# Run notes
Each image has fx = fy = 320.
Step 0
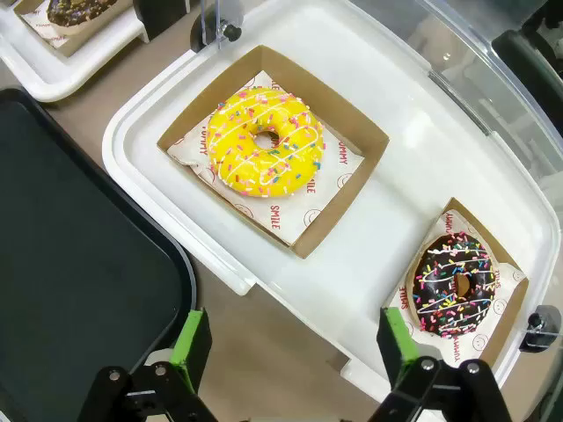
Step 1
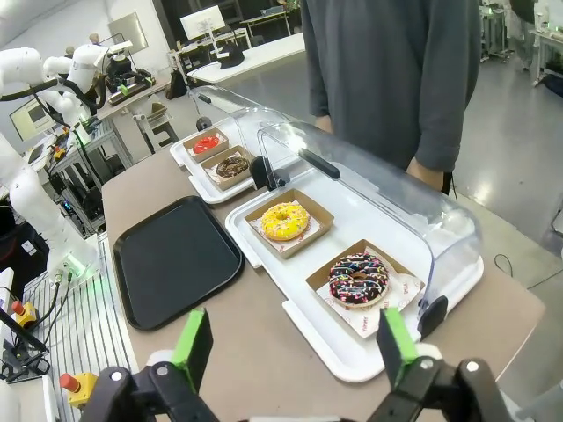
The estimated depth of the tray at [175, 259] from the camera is 25 inches.
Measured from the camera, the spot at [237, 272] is 22 inches away.
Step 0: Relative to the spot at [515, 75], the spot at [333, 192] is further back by 7 inches.
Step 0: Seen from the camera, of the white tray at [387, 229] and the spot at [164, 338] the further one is the white tray at [387, 229].
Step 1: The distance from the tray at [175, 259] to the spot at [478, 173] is 75 inches.
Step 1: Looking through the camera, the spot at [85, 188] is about 99 inches away.
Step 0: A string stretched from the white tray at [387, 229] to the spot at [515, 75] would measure 7 inches.
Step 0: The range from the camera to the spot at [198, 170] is 9 inches.
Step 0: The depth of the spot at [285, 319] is 10 inches.
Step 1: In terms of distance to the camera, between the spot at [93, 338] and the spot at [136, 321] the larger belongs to the spot at [93, 338].
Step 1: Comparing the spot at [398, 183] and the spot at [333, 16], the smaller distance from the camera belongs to the spot at [398, 183].
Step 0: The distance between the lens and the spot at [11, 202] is 9 inches.
